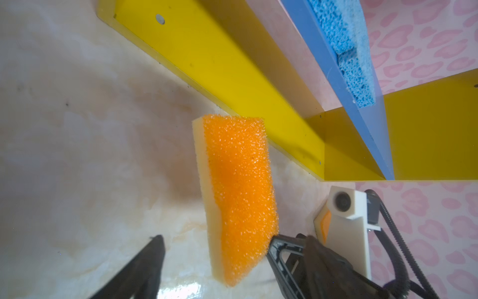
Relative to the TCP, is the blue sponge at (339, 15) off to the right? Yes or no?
yes

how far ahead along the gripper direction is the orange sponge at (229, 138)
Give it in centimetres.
~6.1 centimetres

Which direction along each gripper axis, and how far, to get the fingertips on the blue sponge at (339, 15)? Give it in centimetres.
right: 7.9 centimetres; up: 11.5 centimetres; forward: 8.6 centimetres

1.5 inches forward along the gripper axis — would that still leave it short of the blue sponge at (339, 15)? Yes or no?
yes

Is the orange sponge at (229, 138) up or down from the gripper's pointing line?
up

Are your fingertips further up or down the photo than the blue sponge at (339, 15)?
down

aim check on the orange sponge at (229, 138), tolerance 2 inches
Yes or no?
yes

